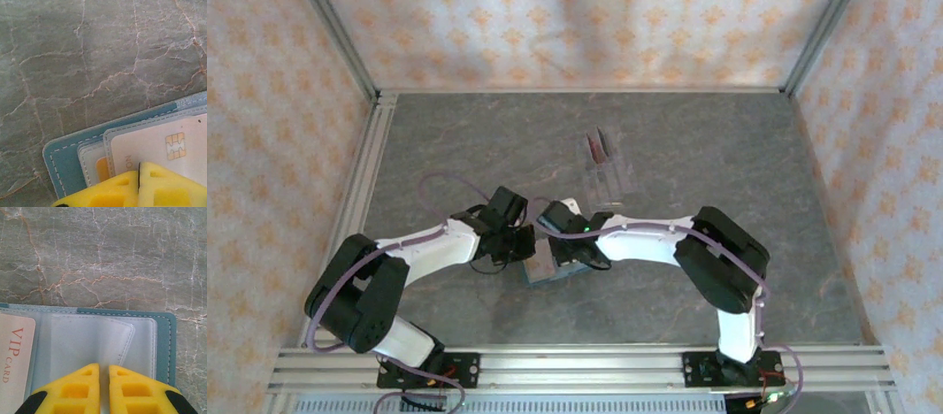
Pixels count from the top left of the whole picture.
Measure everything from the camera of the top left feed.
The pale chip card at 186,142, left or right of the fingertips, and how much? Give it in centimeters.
2.1 centimeters to the right
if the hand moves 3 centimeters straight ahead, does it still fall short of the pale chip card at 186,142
No
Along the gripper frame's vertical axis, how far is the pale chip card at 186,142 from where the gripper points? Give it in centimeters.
0.7 centimeters up
